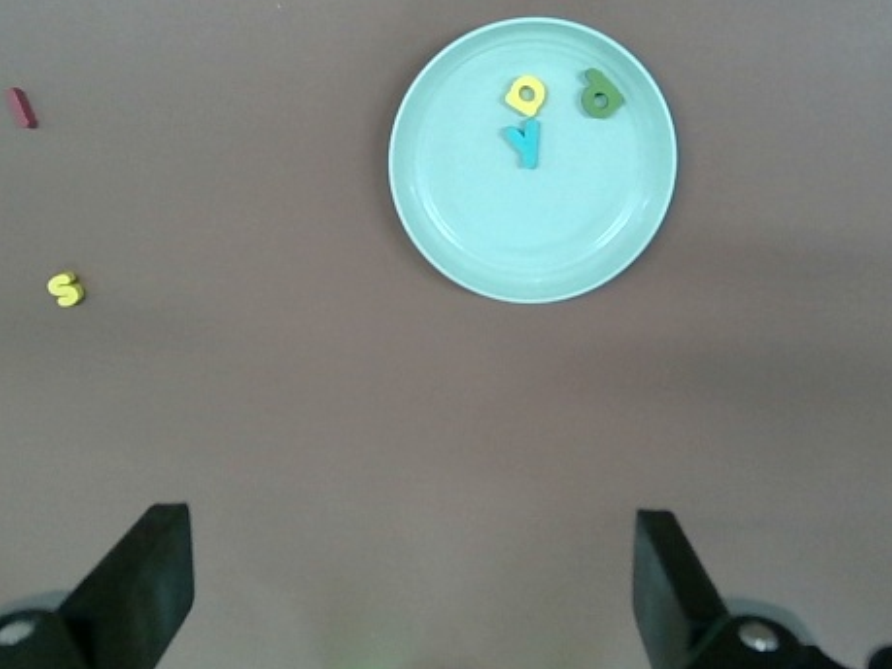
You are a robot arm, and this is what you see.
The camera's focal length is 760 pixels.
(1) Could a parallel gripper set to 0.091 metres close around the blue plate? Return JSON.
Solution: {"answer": false}
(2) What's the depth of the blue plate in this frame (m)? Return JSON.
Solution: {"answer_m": 0.555}
